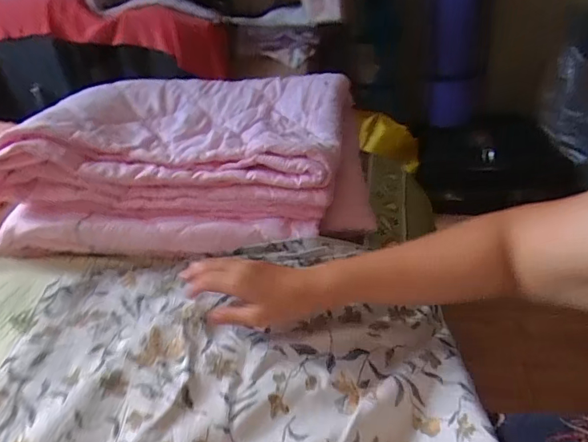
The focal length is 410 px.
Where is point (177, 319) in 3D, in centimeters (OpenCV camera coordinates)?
(-13.9, 11.8, 49.4)

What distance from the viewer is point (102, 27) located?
1.267 m

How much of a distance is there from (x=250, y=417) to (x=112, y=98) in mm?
584

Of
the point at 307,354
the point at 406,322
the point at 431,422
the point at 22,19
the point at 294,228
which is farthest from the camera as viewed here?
the point at 22,19

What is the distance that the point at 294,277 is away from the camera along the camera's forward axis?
44.5 centimetres

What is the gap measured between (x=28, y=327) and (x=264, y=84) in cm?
53.4

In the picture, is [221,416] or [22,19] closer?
[221,416]

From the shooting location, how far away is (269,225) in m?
0.557

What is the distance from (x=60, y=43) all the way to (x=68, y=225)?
1.033 m

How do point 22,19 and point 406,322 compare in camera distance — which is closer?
point 406,322

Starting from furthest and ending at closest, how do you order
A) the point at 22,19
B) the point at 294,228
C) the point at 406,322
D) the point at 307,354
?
the point at 22,19
the point at 294,228
the point at 406,322
the point at 307,354

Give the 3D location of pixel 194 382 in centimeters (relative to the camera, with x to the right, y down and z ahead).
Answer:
(-10.2, 16.6, 42.5)

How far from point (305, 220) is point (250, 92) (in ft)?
1.016

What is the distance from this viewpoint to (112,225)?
22.31 inches

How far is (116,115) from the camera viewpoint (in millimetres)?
692

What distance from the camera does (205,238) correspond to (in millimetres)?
555

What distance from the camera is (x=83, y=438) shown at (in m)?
0.392

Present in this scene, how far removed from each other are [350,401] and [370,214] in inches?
11.37

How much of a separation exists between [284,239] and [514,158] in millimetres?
1127

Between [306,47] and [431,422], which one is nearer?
[431,422]

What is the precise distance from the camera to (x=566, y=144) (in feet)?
4.337

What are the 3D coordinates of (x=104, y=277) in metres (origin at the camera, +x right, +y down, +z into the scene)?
(-0.261, 0.078, 0.576)

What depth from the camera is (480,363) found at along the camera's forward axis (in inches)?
41.15
